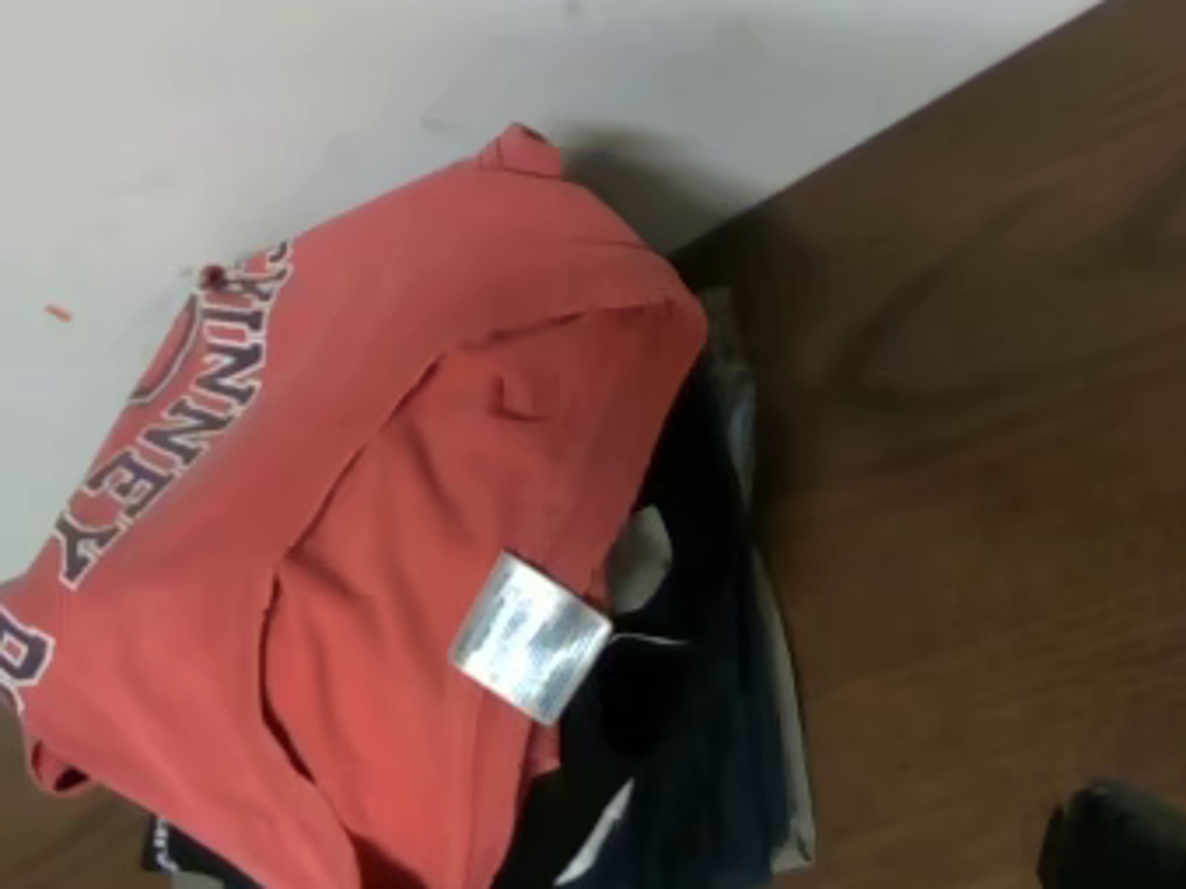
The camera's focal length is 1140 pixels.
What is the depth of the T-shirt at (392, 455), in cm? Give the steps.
True span ~ 23.3 cm
Opposite edges: (192, 831), (555, 152)
Span in pixels = sqrt((555 - 192)**2 + (831 - 152)**2) = 770 px
Depth = focal length * true span / span in pixels = 1140 * 23.3 / 770 = 34.5 cm
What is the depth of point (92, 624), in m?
0.336
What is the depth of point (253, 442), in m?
0.345
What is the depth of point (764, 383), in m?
0.473
